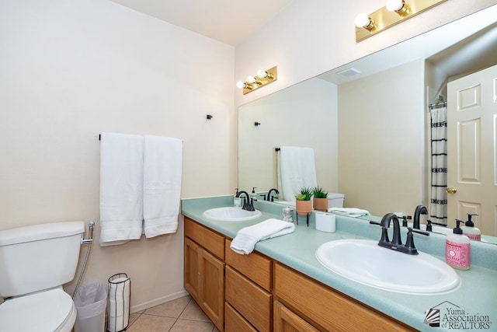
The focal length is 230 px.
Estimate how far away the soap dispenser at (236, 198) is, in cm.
214.3
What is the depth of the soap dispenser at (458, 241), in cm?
87.3
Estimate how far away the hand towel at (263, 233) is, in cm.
122.9
